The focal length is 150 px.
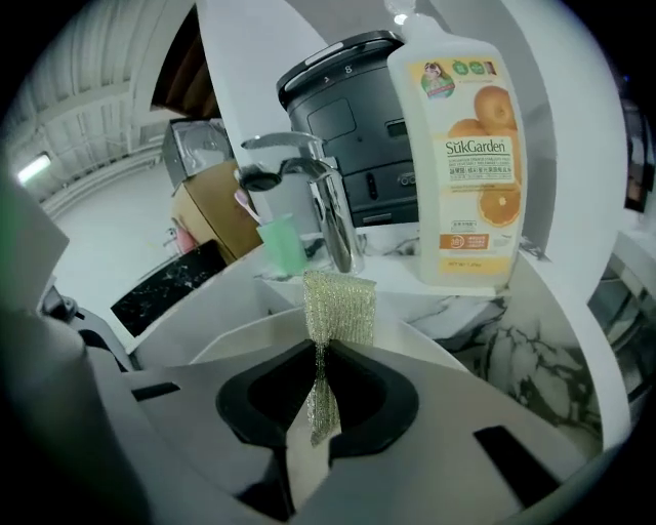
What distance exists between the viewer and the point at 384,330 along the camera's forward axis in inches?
6.93

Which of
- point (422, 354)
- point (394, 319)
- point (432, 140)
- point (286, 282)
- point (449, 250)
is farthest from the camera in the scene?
point (286, 282)

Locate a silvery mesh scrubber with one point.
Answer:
[335,307]

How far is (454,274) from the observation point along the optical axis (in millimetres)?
123

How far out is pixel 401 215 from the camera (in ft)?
1.60

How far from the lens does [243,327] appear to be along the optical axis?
0.583 feet

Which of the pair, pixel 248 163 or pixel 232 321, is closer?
pixel 232 321

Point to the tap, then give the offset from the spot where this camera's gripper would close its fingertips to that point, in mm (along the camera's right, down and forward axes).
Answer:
[322, 210], offset (2, -118, 78)

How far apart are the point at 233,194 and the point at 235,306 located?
56.7cm

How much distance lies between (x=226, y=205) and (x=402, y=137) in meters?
0.71

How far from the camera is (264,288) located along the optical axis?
29.4 centimetres

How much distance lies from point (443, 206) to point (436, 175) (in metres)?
0.03

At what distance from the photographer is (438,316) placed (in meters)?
0.15

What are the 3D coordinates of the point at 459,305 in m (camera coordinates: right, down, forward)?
(0.139, 0.043, 0.129)

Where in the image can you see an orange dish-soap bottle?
(466,154)

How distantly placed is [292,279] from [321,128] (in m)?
0.53

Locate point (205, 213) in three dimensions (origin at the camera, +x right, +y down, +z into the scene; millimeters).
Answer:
(-494, -204, 525)

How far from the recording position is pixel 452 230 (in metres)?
0.11

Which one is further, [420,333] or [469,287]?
[420,333]

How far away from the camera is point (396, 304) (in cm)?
16.5
